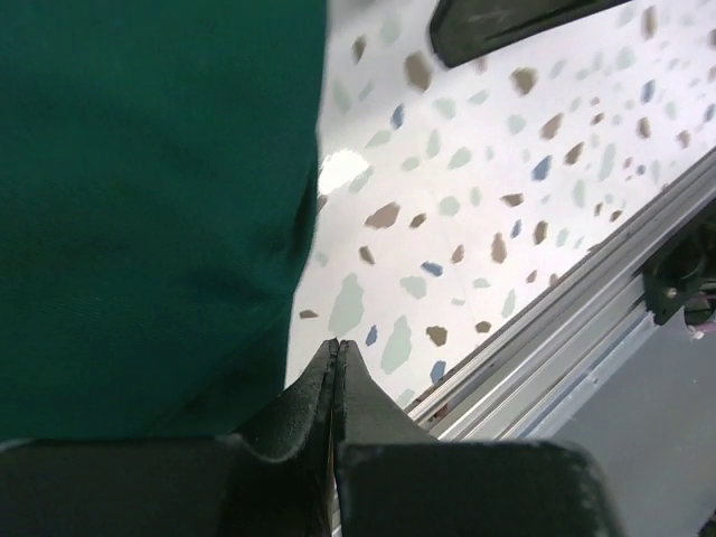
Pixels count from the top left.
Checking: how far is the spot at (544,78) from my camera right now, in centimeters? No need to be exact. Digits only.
26
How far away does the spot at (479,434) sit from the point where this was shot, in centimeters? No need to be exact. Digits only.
31
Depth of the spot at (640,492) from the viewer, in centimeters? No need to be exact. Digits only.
48
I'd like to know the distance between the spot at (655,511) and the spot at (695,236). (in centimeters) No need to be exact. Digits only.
35
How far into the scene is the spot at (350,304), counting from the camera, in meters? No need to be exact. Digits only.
0.23
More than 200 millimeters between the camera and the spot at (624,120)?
yes
